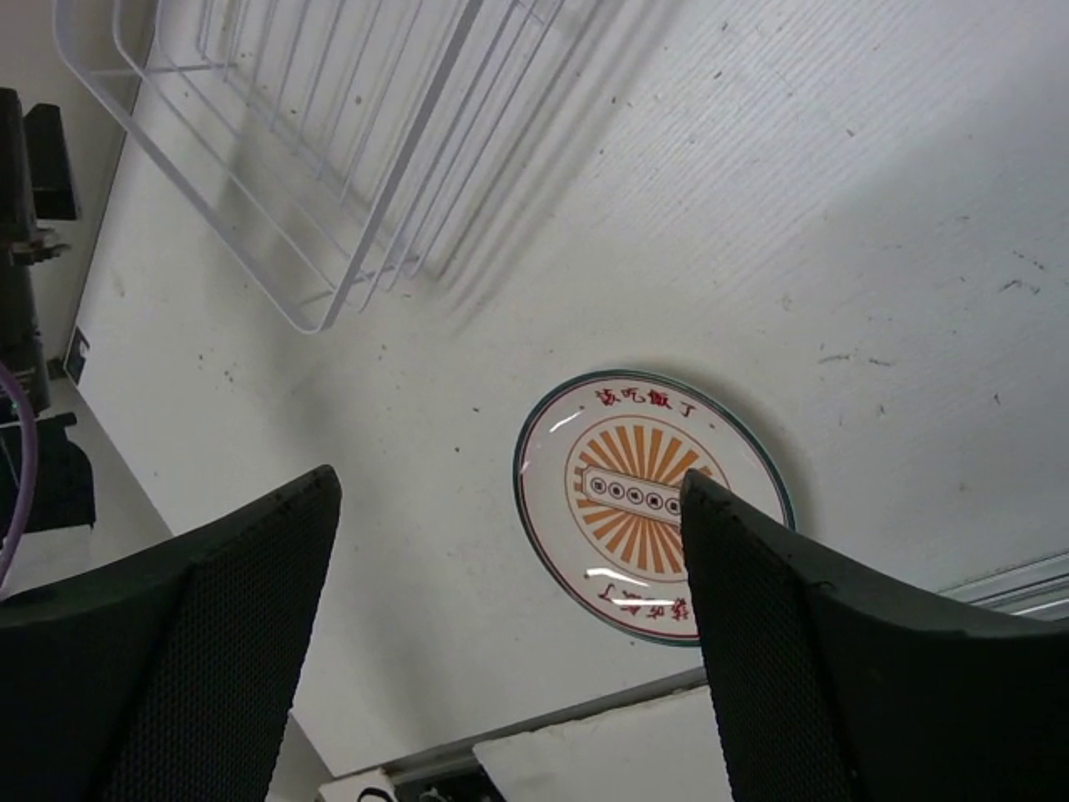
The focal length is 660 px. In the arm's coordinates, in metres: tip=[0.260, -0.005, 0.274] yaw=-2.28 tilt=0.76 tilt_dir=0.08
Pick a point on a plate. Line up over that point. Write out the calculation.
Plate: at (607, 450)
Going straight down, the gripper lands at: (797, 294)
Gap right in the image ≈ -0.110 m
Gap up in the image ≈ -0.122 m
Image right, in the arm's axes = (cos(yaw), sin(yaw)) = (cos(-2.28), sin(-2.28)) = (-0.651, -0.759)
Image up, in the arm's axes = (-sin(yaw), cos(yaw)) = (0.759, -0.651)
Move = gap right × image right + gap up × image up = -0.110 × (-0.651, -0.759) + (-0.122) × (0.759, -0.651) = (-0.021, 0.163) m
Target = tip + move = (0.260, -0.005) + (-0.021, 0.163) = (0.239, 0.158) m
Length of the move = √((-0.021)² + 0.163²) = 0.164 m
Lined up before moving (within 0.02 m)? 0.164 ≥ 0.02, so no
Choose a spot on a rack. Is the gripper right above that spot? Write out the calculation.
Rack: at (336, 132)
Going straight down, the gripper lands at: (797, 294)
Gap right in the image ≈ -0.352 m
Gap up in the image ≈ 0.083 m
Image right, in the arm's axes = (cos(yaw), sin(yaw)) = (cos(-2.28), sin(-2.28)) = (-0.651, -0.759)
Image up, in the arm's axes = (-sin(yaw), cos(yaw)) = (0.759, -0.651)
Move = gap right × image right + gap up × image up = -0.352 × (-0.651, -0.759) + 0.083 × (0.759, -0.651) = (0.292, 0.213) m
Target = tip + move = (0.260, -0.005) + (0.292, 0.213) = (0.552, 0.208) m
Length of the move = √(0.292² + 0.213²) = 0.361 m
Lined up (within 0.02 m)? 0.361 ≥ 0.02, so no
